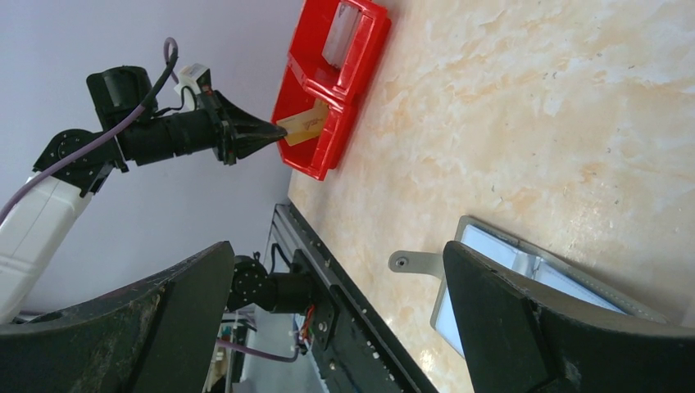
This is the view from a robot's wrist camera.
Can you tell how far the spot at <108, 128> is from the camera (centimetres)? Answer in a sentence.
The spot at <108, 128> has a depth from the camera of 42.0 centimetres.
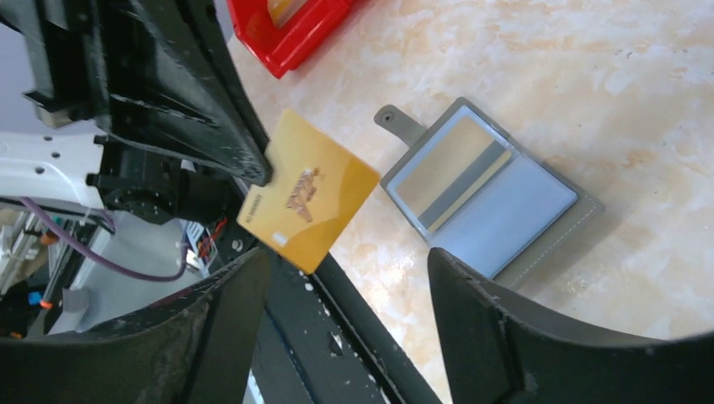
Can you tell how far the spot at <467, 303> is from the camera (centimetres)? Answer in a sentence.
The spot at <467, 303> has a depth from the camera of 9.7 centimetres.
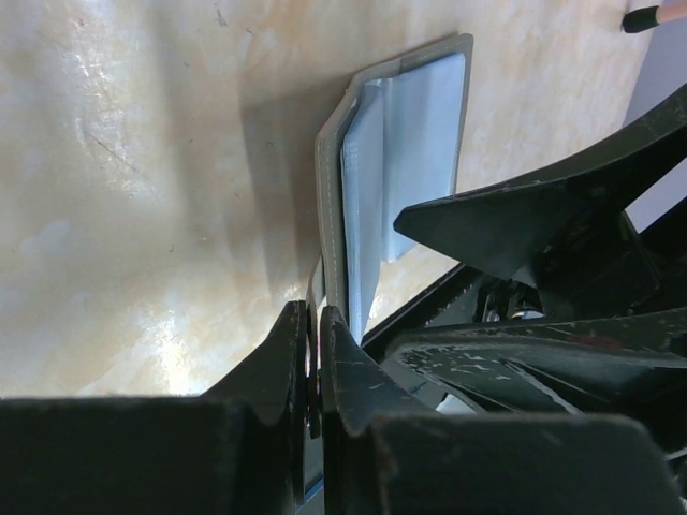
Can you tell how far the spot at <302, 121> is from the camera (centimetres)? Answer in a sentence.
The spot at <302, 121> has a depth from the camera of 18.1 centimetres.
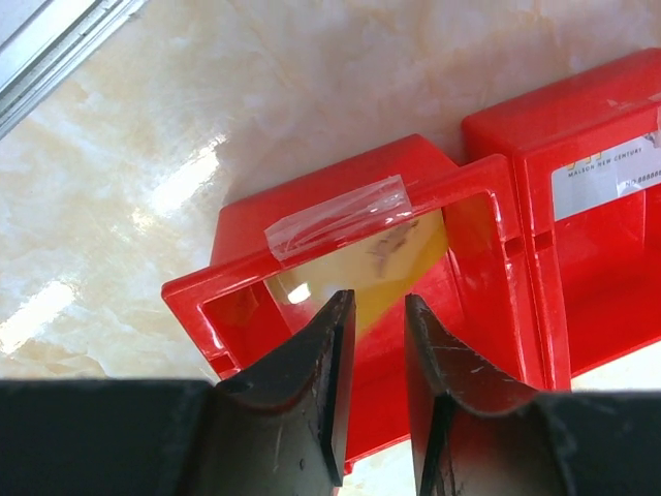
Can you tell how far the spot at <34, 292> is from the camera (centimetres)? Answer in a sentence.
The spot at <34, 292> has a depth from the camera of 22.8 centimetres.
